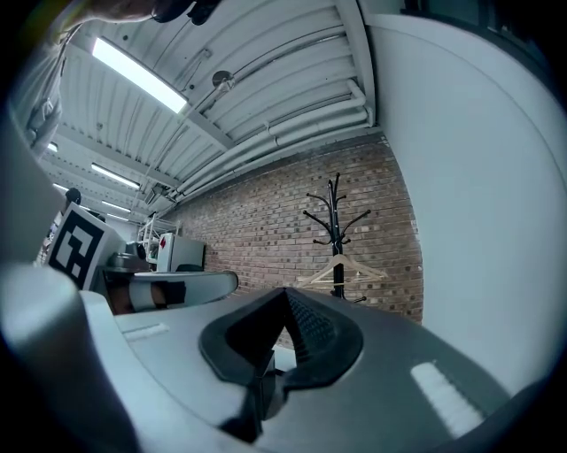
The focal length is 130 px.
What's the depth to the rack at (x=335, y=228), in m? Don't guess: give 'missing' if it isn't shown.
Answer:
0.71
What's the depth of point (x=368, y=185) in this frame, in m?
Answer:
1.06
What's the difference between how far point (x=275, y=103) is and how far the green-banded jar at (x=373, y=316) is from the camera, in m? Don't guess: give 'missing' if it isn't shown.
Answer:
missing
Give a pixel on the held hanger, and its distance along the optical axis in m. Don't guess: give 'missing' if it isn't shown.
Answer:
missing
